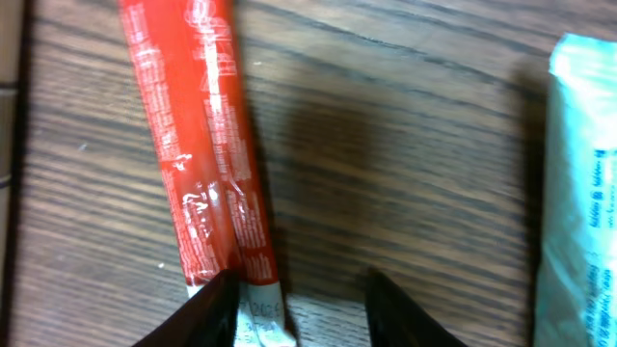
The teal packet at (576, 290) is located 2.7 inches from the end effector's fingertips.
